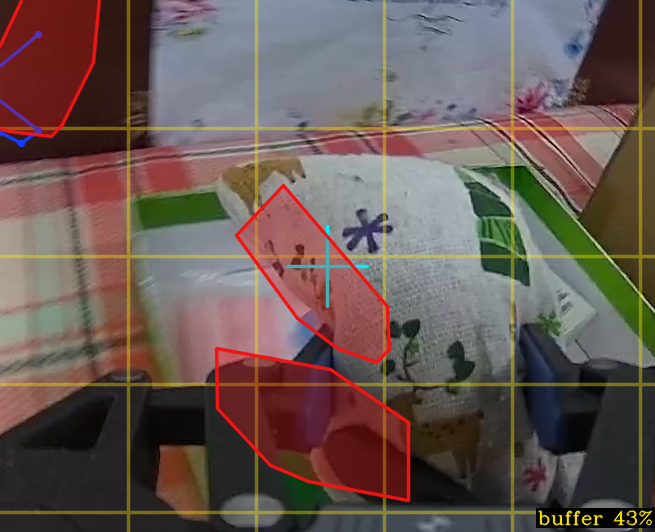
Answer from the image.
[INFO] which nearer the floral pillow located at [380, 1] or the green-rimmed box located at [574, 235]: the green-rimmed box
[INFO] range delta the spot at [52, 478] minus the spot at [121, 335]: -255 millimeters
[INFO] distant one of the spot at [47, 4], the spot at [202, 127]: the spot at [202, 127]
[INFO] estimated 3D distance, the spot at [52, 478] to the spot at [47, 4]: 371 millimeters
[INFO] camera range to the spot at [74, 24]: 362 millimeters
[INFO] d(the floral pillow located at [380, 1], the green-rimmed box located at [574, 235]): 242 millimeters
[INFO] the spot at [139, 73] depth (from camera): 412 millimeters
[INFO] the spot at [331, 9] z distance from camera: 439 millimeters
